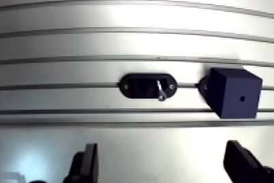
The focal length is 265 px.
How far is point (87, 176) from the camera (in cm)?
12.8
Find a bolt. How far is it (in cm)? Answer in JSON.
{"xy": [161, 97], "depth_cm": 43.5}
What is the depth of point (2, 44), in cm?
43.7
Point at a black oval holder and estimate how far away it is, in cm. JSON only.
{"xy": [135, 87], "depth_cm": 45.7}
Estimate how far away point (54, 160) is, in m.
0.521
